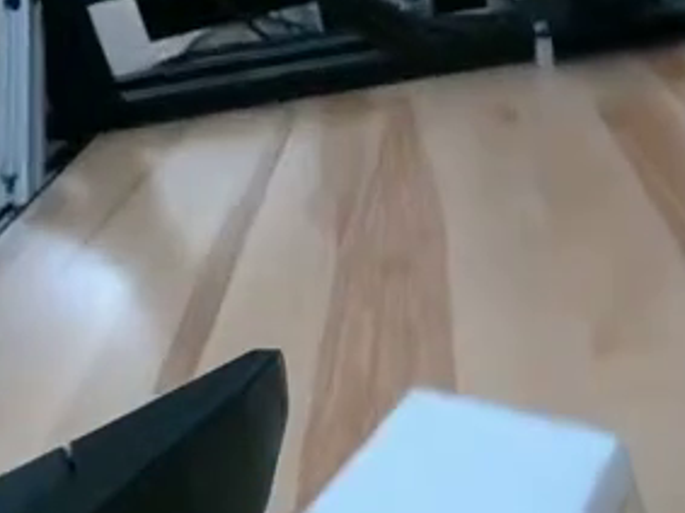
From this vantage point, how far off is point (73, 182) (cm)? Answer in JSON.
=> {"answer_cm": 48.8}
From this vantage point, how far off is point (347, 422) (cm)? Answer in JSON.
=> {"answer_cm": 24.0}
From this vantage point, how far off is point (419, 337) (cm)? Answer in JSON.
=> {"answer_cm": 27.0}
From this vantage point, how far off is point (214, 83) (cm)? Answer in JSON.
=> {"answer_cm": 54.8}
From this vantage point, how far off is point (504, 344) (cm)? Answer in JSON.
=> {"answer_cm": 25.4}
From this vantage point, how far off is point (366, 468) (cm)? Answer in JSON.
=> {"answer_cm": 19.3}
